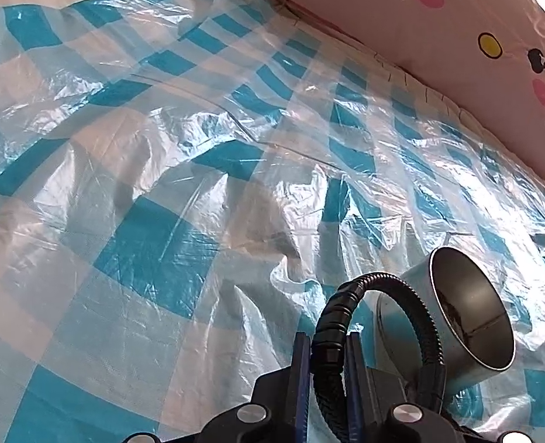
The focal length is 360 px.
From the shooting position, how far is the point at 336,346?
113 mm

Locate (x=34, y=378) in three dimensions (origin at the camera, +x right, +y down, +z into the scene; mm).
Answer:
(-97, 58, 110)

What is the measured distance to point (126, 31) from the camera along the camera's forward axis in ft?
1.00

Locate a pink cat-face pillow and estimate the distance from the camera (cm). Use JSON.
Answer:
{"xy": [441, 24], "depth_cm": 67.2}

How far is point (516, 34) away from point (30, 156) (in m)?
0.97

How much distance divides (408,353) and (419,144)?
42.7 cm

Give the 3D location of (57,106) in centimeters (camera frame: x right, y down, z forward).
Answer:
(-14.2, -7.6, 19.7)

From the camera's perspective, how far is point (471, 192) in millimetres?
485

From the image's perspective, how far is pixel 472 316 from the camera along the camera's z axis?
0.25 metres

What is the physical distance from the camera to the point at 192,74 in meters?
0.34

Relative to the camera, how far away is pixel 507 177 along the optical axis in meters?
0.64

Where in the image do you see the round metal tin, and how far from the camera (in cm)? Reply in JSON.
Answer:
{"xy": [464, 292], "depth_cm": 25.2}

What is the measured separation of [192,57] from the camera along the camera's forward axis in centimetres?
36.9

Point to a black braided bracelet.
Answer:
[418, 316]

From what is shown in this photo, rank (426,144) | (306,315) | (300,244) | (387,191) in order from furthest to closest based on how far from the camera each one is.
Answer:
(426,144) → (387,191) → (300,244) → (306,315)

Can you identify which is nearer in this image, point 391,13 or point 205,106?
point 205,106

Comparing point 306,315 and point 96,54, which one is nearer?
point 306,315

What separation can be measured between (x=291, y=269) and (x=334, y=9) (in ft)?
2.33

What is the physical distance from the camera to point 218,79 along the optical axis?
35.1cm

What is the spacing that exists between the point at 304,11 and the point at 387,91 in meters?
0.28
